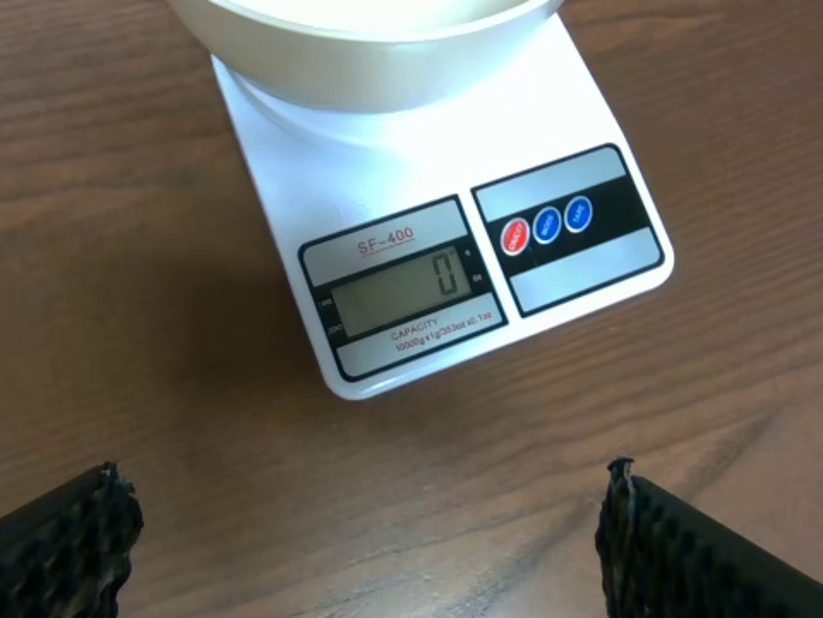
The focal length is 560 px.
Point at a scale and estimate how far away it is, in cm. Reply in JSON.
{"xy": [465, 224], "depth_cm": 22.1}
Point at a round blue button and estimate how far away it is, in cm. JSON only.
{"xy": [580, 208], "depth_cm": 22.6}
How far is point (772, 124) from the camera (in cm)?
26.5
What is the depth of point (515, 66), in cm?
23.1
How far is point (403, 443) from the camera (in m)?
0.217
